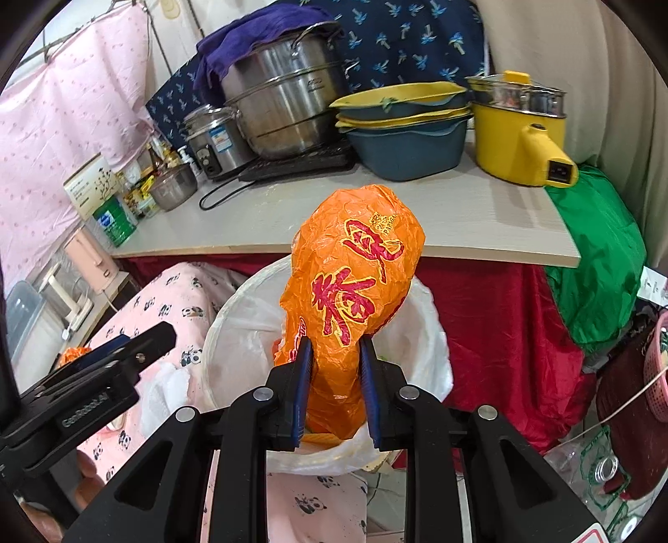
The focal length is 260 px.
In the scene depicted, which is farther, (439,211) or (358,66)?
(358,66)

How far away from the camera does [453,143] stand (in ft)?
1.08

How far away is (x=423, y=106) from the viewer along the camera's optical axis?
0.898 feet

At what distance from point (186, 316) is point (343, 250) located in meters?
0.31

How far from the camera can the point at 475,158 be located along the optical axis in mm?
394

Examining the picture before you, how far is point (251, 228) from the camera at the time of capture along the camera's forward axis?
414mm

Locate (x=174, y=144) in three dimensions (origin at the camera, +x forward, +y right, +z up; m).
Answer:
(1.003, -0.826, 0.701)

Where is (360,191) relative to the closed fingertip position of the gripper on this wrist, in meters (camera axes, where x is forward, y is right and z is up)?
(0.019, 0.014, 0.090)

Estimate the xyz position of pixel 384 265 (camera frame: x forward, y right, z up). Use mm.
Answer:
(126, 24, 7)

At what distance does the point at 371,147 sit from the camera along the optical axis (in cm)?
35.2

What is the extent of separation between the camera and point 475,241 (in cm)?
25.2

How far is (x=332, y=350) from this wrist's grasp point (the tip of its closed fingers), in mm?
23

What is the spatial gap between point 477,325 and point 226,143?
78.1cm

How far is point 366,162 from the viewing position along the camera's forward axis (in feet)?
1.36

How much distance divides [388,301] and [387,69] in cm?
79.6

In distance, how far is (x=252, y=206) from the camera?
480 millimetres

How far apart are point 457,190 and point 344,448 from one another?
0.35m

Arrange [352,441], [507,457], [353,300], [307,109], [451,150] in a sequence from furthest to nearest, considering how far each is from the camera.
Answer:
1. [307,109]
2. [451,150]
3. [352,441]
4. [353,300]
5. [507,457]

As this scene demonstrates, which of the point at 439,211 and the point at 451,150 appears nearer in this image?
the point at 439,211

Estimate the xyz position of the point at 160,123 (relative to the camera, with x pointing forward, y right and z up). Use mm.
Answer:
(891, -874, 789)

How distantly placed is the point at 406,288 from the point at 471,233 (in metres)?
0.18

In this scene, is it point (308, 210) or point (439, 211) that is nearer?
point (439, 211)

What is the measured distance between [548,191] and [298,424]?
44.5 cm

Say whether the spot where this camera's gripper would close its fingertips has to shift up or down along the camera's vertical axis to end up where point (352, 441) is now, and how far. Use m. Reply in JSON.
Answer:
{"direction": "down", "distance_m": 0.080}

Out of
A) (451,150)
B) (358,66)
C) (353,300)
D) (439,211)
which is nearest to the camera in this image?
(353,300)

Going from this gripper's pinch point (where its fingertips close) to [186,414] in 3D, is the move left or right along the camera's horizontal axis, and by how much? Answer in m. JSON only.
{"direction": "left", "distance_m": 0.047}

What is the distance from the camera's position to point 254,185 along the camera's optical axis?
0.58m
